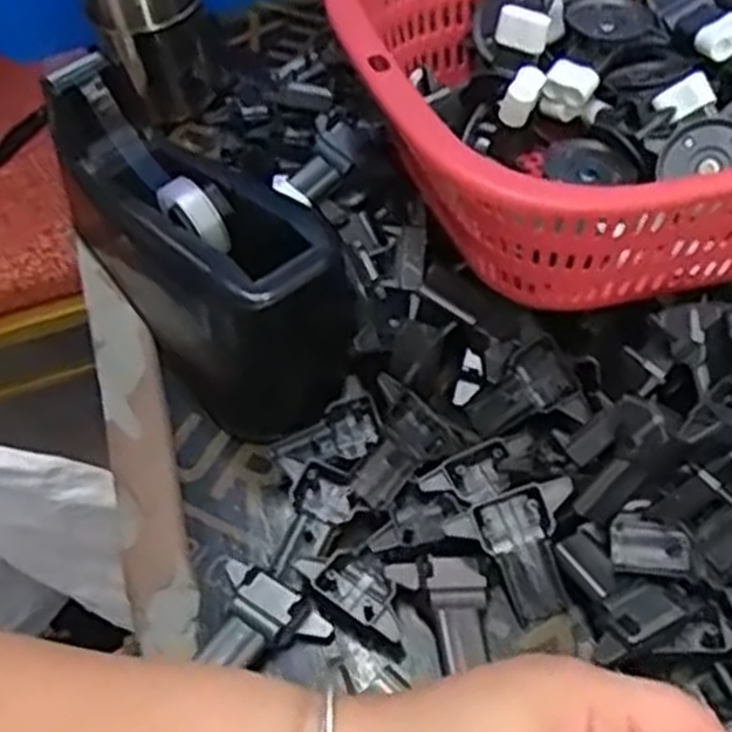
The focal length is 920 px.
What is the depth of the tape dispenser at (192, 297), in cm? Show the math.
Endpoints: (81, 59), (326, 408)
Physical size ≈ 22.4 cm
Apparent size = √((326 − 81)² + (408 − 59)²) = 426 px
Depth = focal length × physical size / apparent size = 920 × 22.4 / 426 = 48.4 cm
